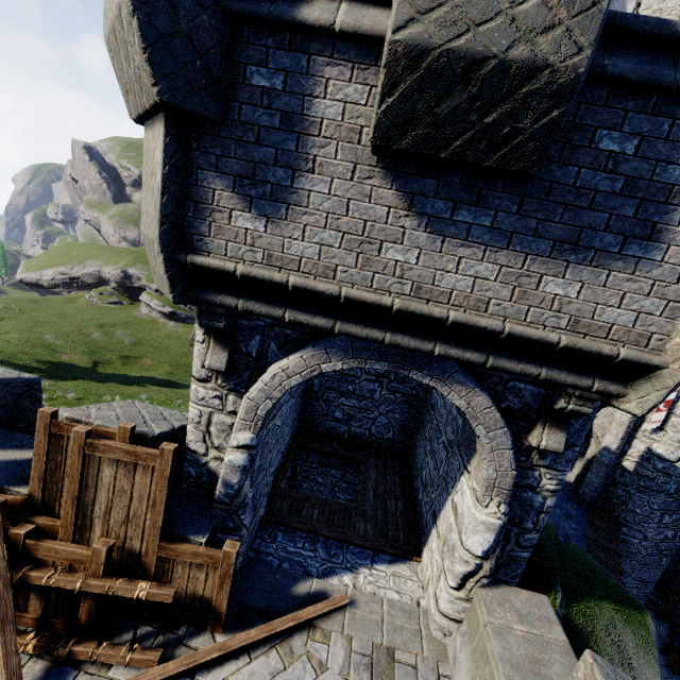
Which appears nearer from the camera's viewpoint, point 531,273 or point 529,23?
point 529,23

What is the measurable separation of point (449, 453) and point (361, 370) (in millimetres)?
3107

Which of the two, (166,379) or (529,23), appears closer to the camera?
(529,23)

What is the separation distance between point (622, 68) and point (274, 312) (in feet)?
11.4

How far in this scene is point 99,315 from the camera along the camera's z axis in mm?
48188

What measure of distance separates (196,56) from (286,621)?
20.2ft

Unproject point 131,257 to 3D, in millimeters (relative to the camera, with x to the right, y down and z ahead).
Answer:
(-36402, -14357, 59281)

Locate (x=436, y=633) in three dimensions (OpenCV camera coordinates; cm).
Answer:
(131, 399, 462)

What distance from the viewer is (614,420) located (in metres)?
14.2

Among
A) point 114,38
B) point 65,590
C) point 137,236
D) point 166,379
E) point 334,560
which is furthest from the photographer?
point 137,236

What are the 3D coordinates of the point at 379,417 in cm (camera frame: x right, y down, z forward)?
(100, 194, 855)

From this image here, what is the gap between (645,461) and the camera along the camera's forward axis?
14039mm

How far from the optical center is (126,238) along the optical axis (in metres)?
69.9

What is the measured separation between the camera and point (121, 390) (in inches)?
1254

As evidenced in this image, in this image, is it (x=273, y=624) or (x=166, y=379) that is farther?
(x=166, y=379)

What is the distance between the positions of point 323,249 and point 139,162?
9376cm

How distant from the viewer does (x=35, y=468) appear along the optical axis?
4.13m

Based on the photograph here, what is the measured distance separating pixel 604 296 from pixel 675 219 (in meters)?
0.79

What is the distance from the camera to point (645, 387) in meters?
3.26

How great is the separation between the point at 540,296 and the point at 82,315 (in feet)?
189

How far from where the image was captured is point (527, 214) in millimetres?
2996

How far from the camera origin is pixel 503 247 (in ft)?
10.1

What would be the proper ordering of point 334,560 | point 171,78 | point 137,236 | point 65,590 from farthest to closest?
point 137,236 > point 334,560 > point 65,590 > point 171,78
